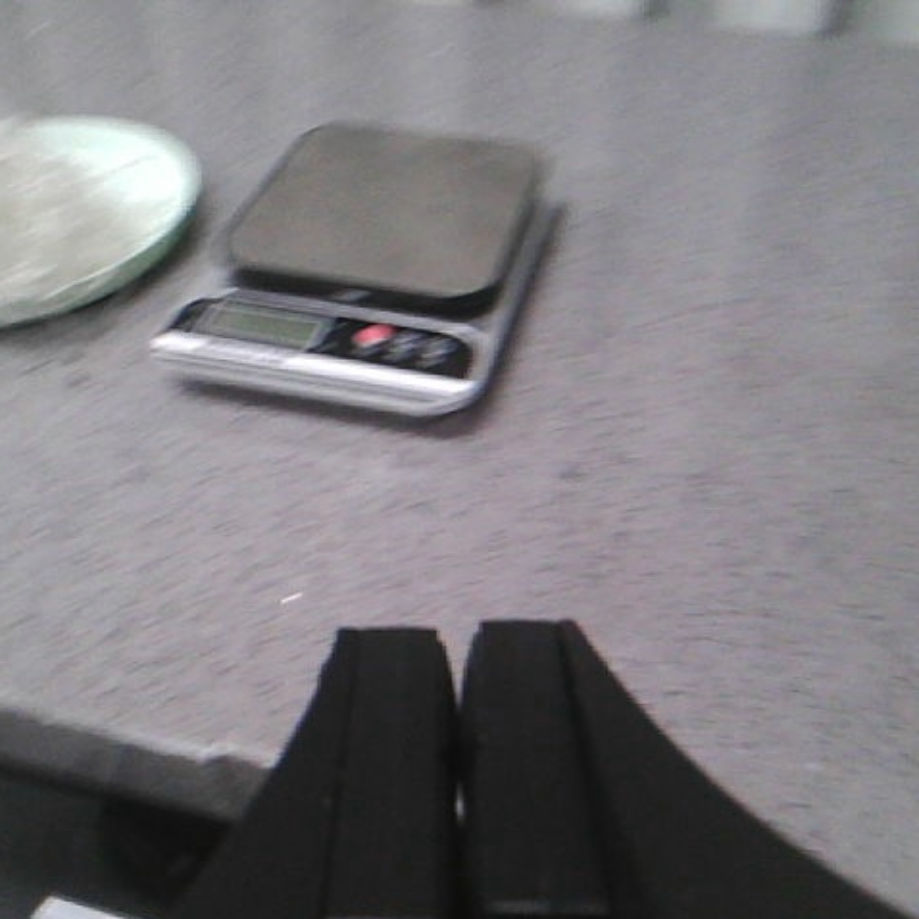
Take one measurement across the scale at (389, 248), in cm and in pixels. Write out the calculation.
Real size ≈ 14.3 cm
Edges: (227, 241), (527, 290)
Size in the image = sqrt((527 - 227)^2 + (290 - 241)^2) = 304 px
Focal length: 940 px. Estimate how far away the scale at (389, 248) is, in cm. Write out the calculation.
Depth = focal length * real size / size in the image = 940 * 14.3 / 304 = 44.2 cm
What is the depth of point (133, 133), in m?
0.56
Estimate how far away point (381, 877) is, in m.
0.07
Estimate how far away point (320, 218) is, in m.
0.46
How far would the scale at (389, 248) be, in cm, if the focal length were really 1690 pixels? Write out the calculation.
Depth = focal length * real size / size in the image = 1690 * 14.3 / 304 = 79.5 cm
